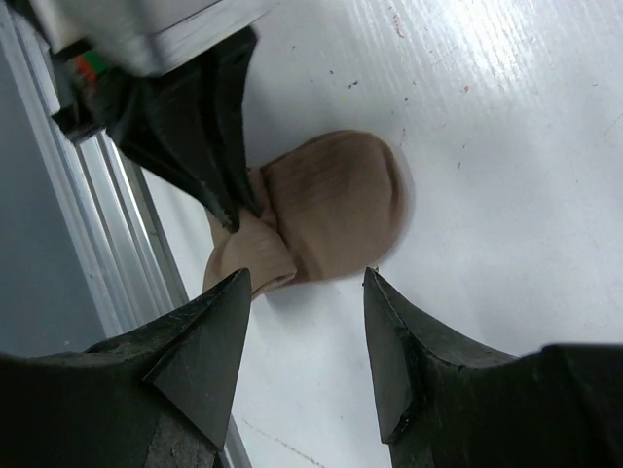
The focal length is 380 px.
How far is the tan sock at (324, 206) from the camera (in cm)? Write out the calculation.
True size ≈ 11.8 cm
Edges: (212, 232), (403, 189)
Size in pixels = sqrt((403 - 212)^2 + (232 - 189)^2) = 196 px
Distance from the camera = focal length * true size / size in pixels = 380 * 11.8 / 196 = 22.9 cm
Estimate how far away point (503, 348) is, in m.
0.207
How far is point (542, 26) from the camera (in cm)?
18.3
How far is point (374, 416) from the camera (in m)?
0.244
